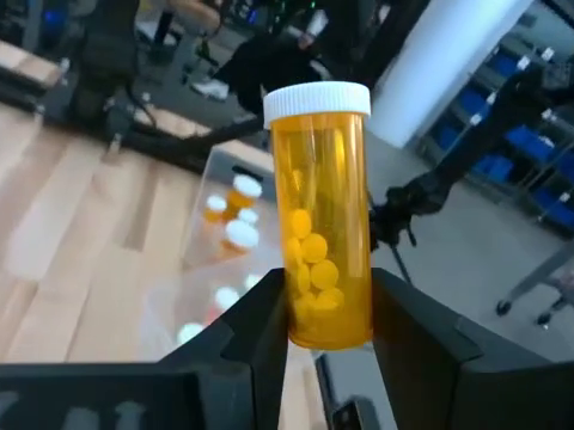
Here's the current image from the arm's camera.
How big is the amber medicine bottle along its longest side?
The physical length of the amber medicine bottle comes to roughly 6.9cm.
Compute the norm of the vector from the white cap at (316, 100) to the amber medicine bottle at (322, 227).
The 3D distance between the white cap and the amber medicine bottle comes to 3.1cm.
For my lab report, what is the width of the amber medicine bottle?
A grasp on the amber medicine bottle requires a jaw opening of about 2.3cm.
